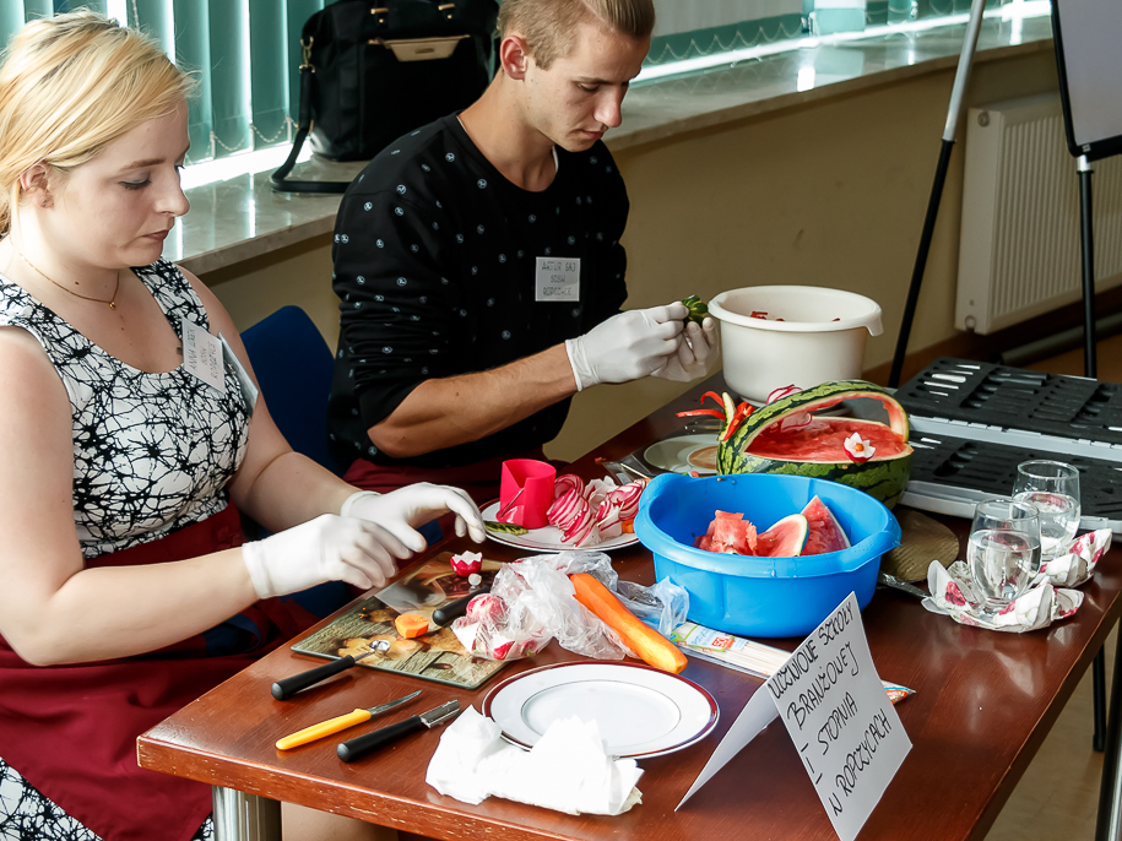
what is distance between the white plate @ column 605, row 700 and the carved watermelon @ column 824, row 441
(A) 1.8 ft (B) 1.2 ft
A
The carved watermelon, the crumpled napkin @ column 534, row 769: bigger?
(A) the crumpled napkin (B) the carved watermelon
B
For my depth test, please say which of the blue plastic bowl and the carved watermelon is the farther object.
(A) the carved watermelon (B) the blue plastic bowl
A
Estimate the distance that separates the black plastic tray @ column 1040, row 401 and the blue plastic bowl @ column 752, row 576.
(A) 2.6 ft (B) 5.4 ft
A
